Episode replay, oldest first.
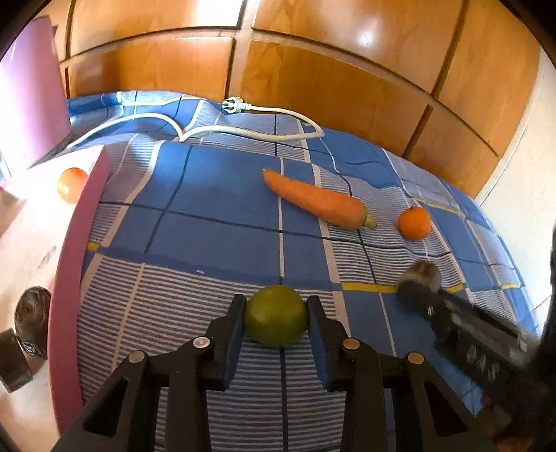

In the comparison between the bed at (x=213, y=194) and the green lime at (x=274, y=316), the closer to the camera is the green lime.
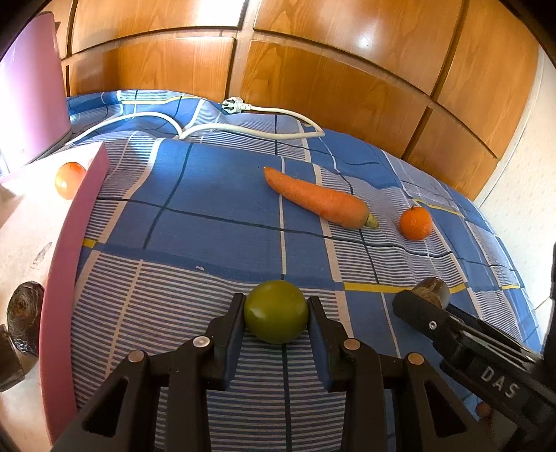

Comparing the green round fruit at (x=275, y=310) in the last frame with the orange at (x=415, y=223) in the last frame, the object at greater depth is the orange.
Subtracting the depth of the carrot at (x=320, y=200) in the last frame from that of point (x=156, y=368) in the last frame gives -13 cm.
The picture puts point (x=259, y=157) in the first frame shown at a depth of 23 cm.
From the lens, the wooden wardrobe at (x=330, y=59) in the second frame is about 29 cm away.
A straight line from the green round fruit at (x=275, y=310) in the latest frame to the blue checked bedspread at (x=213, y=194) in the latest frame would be 12 cm long.
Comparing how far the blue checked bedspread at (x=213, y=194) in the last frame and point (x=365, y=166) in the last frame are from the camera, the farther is point (x=365, y=166) in the last frame.
